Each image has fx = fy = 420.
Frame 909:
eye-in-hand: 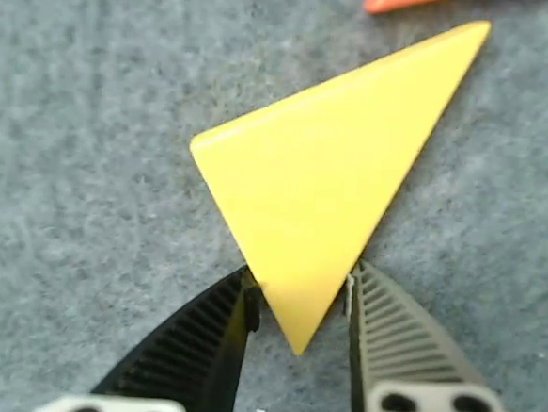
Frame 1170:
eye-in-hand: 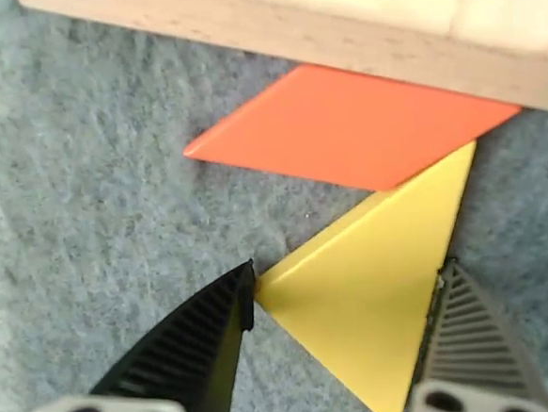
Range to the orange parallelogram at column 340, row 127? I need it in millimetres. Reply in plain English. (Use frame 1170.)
The orange parallelogram at column 340, row 127 is at a depth of 93 millimeters.

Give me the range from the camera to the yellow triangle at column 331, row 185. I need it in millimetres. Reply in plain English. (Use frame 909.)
The yellow triangle at column 331, row 185 lies at roughly 99 millimeters from the camera.

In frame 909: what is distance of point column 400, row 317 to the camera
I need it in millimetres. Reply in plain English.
Measured from the camera, point column 400, row 317 is 95 millimeters away.

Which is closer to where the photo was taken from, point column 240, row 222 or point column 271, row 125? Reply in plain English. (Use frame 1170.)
Point column 240, row 222 and point column 271, row 125 differ in depth, and the closer of them is point column 271, row 125.

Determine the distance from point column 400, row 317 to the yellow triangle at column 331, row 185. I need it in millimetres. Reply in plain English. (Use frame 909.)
The distance separating point column 400, row 317 and the yellow triangle at column 331, row 185 is roughly 34 millimeters.

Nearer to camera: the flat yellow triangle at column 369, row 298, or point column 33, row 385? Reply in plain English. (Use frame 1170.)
Looking at the flat yellow triangle at column 369, row 298 and point column 33, row 385, what sits nearer the lens is the flat yellow triangle at column 369, row 298.

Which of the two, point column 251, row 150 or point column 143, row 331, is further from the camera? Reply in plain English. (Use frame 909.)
Of the pair point column 251, row 150 and point column 143, row 331, the one farther out is point column 143, row 331.

